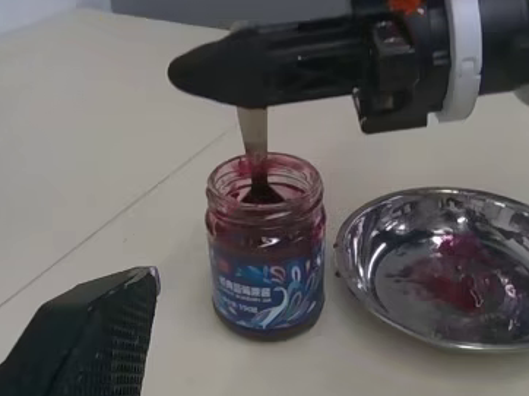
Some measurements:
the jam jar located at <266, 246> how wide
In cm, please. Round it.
I'd estimate 5 cm.
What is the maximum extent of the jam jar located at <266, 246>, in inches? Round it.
About 3 in, I think.
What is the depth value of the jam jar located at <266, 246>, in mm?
Maybe 248 mm.
